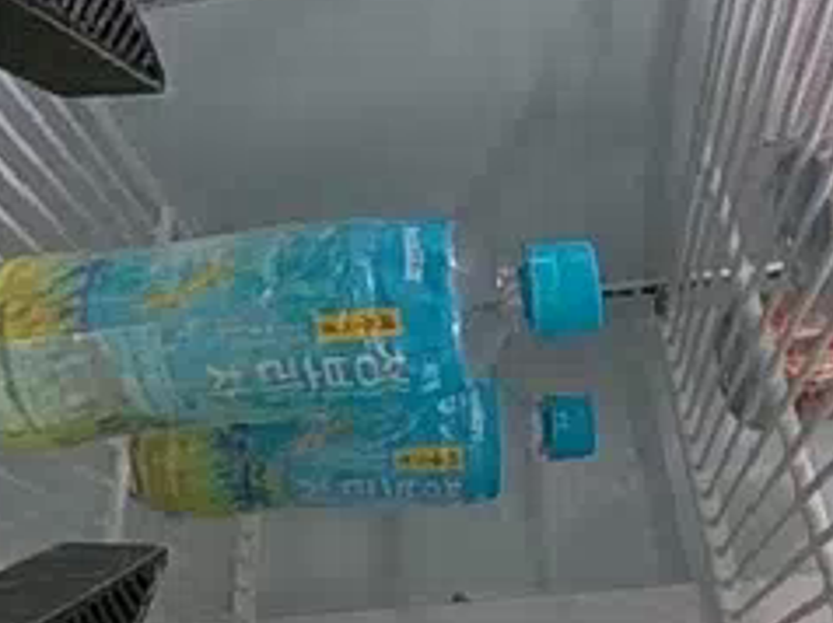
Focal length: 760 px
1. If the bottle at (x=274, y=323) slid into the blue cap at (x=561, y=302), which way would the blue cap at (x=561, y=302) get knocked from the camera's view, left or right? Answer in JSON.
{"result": "right"}
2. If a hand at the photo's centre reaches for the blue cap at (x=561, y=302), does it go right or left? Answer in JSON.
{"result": "right"}
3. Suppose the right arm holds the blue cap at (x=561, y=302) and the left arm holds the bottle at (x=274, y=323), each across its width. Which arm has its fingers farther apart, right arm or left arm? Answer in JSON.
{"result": "left arm"}
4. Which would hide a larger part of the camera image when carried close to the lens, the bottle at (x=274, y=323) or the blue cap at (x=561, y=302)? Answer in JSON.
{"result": "the bottle"}
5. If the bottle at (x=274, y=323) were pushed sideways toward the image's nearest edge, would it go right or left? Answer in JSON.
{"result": "left"}
